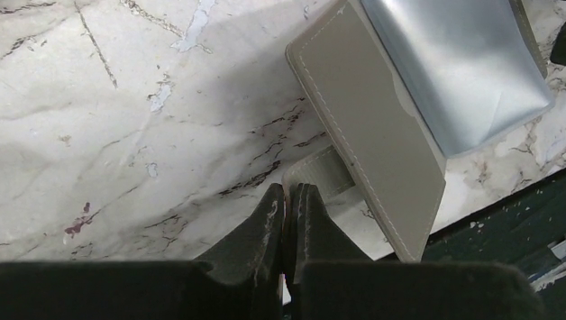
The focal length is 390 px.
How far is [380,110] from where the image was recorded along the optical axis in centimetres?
15.5

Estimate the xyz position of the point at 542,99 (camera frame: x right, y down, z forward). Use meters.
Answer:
(0.129, -0.030, 0.182)

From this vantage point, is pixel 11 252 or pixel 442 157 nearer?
pixel 11 252

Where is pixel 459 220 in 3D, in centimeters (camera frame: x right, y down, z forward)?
(10.5, 3.6, 22.6)

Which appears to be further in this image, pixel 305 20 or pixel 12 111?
pixel 305 20

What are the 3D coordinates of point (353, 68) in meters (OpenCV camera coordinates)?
(0.027, -0.035, 0.145)

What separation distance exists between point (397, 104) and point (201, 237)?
10.5cm

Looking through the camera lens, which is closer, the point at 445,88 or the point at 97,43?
the point at 97,43

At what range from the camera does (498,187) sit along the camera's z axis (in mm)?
229

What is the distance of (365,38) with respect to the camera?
15.8 cm

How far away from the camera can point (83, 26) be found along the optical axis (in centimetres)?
14.6

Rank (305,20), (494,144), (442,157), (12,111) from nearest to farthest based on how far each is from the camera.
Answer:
(12,111), (305,20), (442,157), (494,144)

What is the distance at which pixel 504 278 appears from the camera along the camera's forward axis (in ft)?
0.105

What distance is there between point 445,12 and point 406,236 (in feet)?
0.334

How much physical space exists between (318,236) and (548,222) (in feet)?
0.769

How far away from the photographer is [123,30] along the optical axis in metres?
0.150

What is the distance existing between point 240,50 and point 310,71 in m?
0.052

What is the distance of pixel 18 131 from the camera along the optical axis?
14.7 centimetres

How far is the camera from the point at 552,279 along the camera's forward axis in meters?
0.260

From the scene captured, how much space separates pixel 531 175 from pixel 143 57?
0.763 ft

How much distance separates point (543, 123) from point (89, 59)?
9.79 inches

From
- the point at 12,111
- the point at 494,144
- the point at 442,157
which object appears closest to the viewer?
the point at 12,111

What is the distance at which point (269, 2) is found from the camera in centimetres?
16.4
